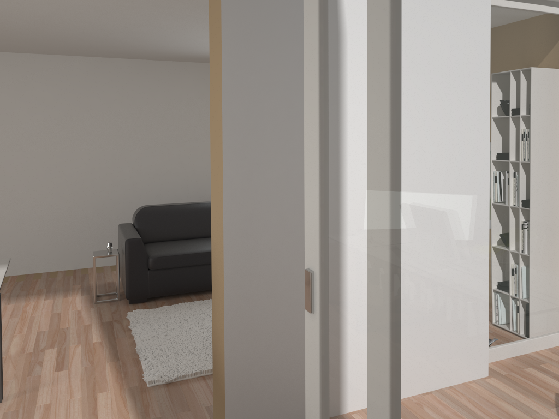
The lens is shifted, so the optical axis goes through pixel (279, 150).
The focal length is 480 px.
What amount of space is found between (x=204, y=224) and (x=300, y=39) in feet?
11.0

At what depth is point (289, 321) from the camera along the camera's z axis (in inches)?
105

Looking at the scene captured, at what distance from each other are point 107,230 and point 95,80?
1.89 metres

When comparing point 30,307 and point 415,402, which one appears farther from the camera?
point 30,307

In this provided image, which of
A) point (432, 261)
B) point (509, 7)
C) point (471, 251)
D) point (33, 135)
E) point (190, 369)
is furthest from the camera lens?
point (33, 135)

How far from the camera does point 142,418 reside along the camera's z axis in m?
2.78

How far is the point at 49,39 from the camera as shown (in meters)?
4.88

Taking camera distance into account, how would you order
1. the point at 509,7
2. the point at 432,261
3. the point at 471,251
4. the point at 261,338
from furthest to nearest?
the point at 261,338 > the point at 432,261 > the point at 471,251 > the point at 509,7

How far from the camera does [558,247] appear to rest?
2.90ft

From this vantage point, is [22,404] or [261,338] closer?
[261,338]

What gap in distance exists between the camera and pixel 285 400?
2666 millimetres

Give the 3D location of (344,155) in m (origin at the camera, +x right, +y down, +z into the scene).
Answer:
(0.21, 0.02, 1.59)

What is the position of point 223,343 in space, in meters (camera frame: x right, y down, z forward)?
(-0.30, 1.02, 2.54)

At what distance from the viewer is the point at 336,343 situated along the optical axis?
5.47 ft

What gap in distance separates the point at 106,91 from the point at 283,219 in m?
4.19

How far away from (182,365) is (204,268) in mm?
1585

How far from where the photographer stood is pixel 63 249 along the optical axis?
19.3 feet

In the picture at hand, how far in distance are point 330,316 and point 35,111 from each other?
17.0 feet

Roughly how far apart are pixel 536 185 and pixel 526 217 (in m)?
0.07

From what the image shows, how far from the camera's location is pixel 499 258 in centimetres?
101

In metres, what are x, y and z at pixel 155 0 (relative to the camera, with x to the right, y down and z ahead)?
(-0.90, -1.09, 3.51)

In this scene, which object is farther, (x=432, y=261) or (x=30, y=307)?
(x=30, y=307)

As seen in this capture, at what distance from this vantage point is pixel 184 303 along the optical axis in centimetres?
458
